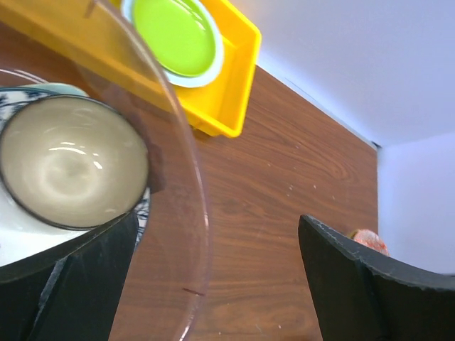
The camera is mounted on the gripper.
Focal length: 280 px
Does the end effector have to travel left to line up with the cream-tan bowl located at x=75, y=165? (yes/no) Yes.
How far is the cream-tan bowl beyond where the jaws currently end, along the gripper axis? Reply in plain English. About 123 millimeters along the axis.
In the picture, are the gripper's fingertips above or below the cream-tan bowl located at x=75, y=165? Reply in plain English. The gripper's fingertips appear below the cream-tan bowl located at x=75, y=165 in the picture.
